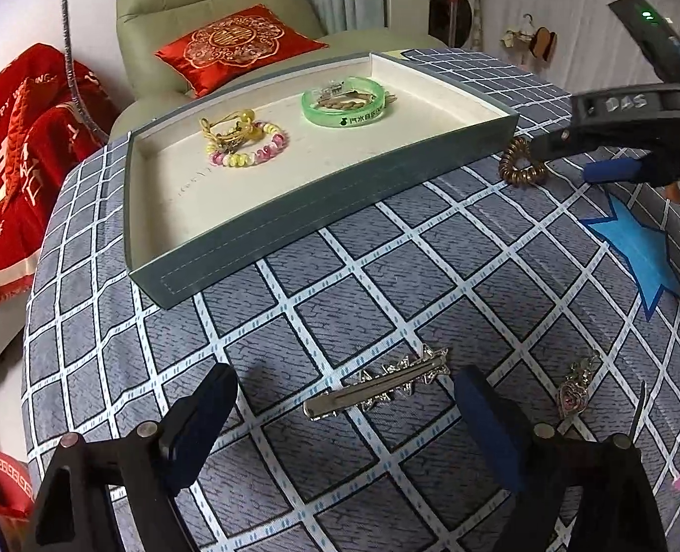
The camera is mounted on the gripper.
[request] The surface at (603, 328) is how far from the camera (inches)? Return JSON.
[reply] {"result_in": 4.7}
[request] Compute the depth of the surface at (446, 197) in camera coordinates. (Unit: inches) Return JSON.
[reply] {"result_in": 7.1}
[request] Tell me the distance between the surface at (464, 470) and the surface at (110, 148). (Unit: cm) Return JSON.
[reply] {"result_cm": 47.7}
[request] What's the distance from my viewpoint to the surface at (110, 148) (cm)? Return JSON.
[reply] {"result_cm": 29.4}
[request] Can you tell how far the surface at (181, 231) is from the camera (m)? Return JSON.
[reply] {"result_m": 0.177}
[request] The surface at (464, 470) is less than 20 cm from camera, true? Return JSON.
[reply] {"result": true}
